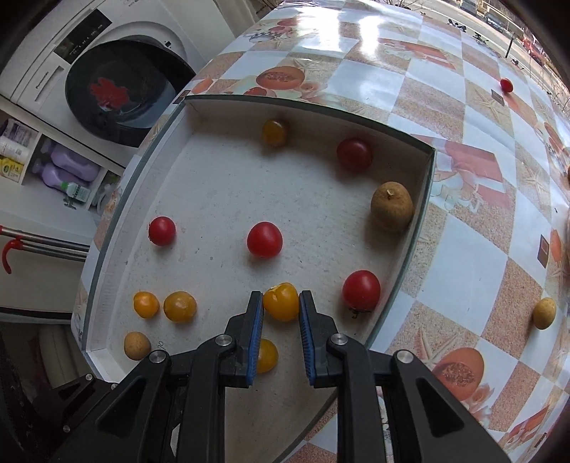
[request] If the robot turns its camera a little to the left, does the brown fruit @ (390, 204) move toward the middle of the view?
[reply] no
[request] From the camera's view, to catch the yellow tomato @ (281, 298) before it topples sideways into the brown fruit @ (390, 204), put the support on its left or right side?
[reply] right
